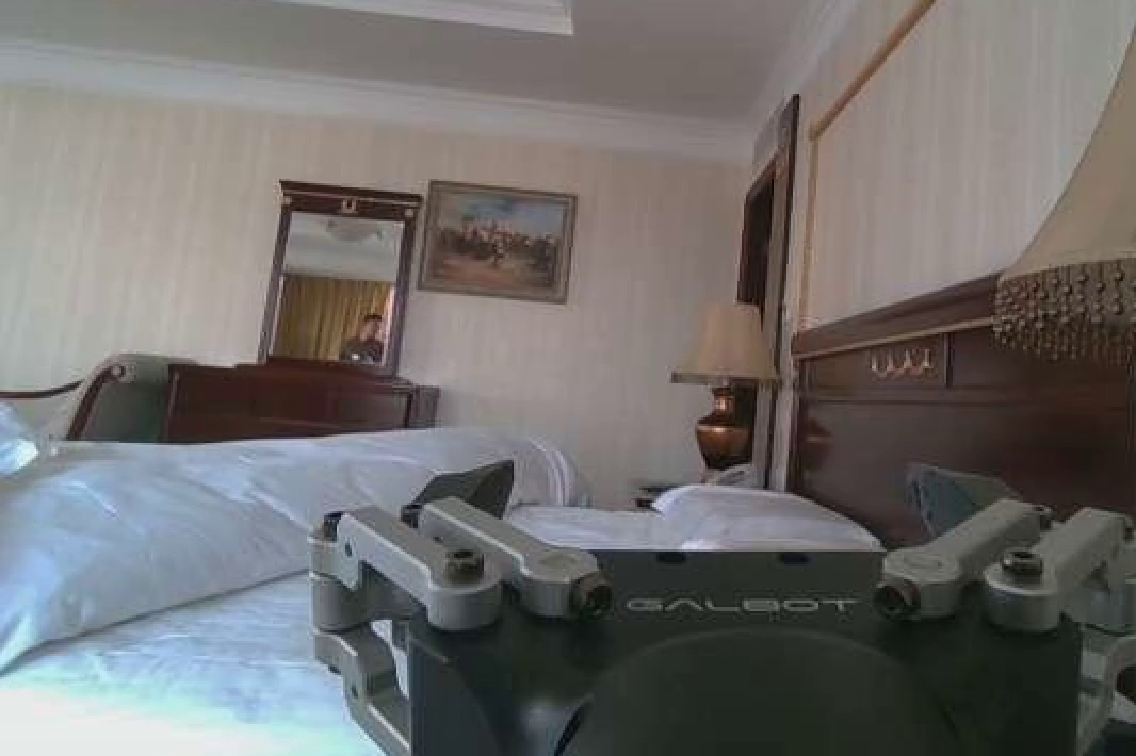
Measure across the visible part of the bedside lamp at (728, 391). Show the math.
True size ≈ 54.5 cm
Endpoints: (706, 313), (745, 450)
Size in pixels = √((745 − 706)² + (450 − 313)²) = 142 px
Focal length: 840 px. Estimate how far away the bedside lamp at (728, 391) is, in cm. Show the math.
Distance from the camera = focal length × true size ÷ size in pixels = 840 × 54.5 ÷ 142 = 322.4 cm
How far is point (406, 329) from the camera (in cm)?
441.6
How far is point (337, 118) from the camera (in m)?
4.531
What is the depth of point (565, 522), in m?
2.123
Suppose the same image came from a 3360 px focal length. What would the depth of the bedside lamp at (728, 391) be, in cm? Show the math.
Distance from the camera = focal length × true size ÷ size in pixels = 3360 × 54.5 ÷ 142 = 1289.6 cm
